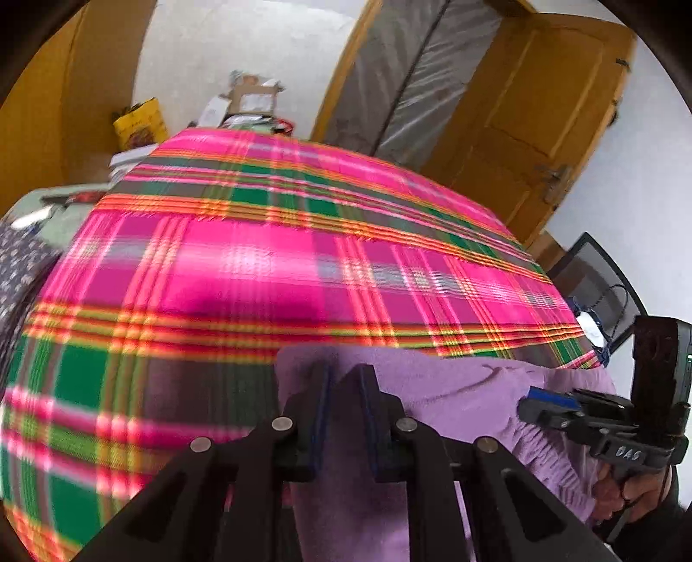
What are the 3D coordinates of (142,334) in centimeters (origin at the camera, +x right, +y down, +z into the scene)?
(-11.4, 1.7, 11.8)

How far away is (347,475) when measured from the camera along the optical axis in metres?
0.100

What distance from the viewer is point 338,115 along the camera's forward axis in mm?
1257

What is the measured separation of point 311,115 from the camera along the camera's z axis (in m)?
1.020

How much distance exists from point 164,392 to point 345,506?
0.102 m

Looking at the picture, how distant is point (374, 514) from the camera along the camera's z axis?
91 millimetres

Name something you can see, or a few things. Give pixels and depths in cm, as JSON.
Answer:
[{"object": "door", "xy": [532, 112], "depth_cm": 72.2}]

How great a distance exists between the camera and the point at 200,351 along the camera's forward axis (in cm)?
12.8

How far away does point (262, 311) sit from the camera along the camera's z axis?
0.525 ft

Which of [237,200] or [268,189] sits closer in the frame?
[237,200]

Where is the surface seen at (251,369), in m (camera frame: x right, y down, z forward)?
(-0.049, 0.036, 0.133)

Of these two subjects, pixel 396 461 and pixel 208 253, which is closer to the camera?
pixel 396 461

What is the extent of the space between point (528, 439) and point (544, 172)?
106.0cm

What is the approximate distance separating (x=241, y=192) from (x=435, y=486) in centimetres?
27.7

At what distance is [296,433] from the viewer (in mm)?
76

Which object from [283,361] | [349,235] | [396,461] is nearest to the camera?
[396,461]

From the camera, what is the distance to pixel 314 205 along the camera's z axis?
0.879 feet

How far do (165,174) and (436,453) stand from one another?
0.333 meters
